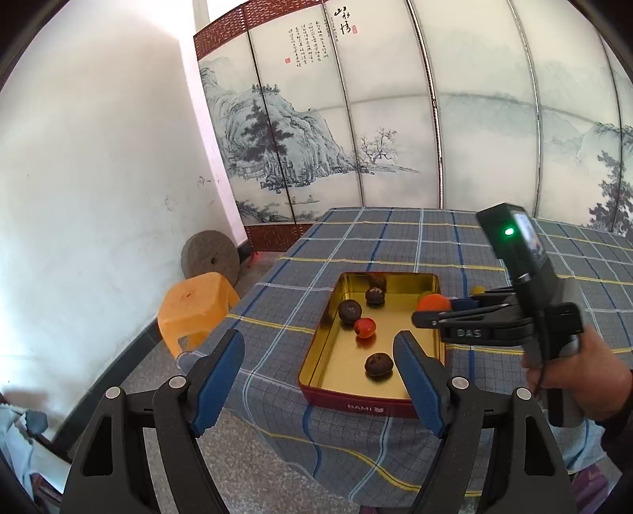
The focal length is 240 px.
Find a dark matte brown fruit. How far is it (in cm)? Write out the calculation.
Position in the image: (350, 311)
Endpoints: (349, 299), (349, 324)
Apparent span = 324 - 299 = 25 px
True span: about 4.1 cm
Depth = focal length * true span / apparent span = 240 * 4.1 / 25 = 39.4 cm
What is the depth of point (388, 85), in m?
0.839
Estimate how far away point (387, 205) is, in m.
1.235
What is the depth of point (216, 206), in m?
1.710
